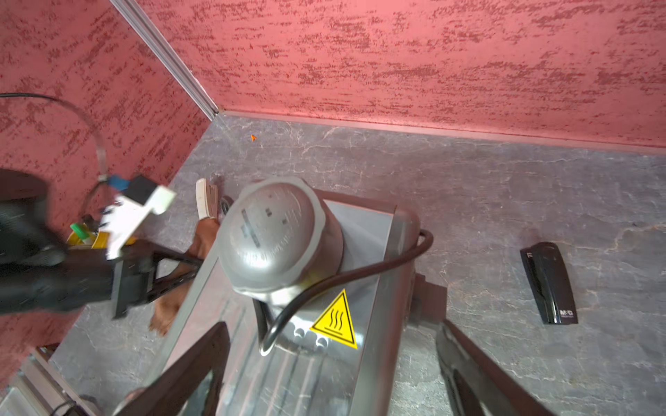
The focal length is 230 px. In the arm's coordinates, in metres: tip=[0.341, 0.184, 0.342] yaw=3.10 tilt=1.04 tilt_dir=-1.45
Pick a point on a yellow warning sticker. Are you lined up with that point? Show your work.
Yellow warning sticker: at (334, 325)
Going straight down, the gripper lands at: (355, 344)
Offset right in the image ≈ -0.012 m
Offset up in the image ≈ 0.009 m
Image right, in the arm's axes = (cos(yaw), sin(yaw)) = (cos(3.10), sin(3.10)) = (-0.999, 0.042)
Image up, in the arm's axes = (-sin(yaw), cos(yaw)) = (-0.042, -0.999)
Move = offset right * image right + offset up * image up = -0.012 * (-0.999, 0.042) + 0.009 * (-0.042, -0.999) = (0.012, -0.009) m
Goal = tip + move = (0.341, 0.184) + (0.012, -0.009) = (0.353, 0.175) m
Distance to move = sqrt(0.012^2 + (-0.009)^2) = 0.015 m
Lined up (within 0.02 m)? 0.015 < 0.02, so yes
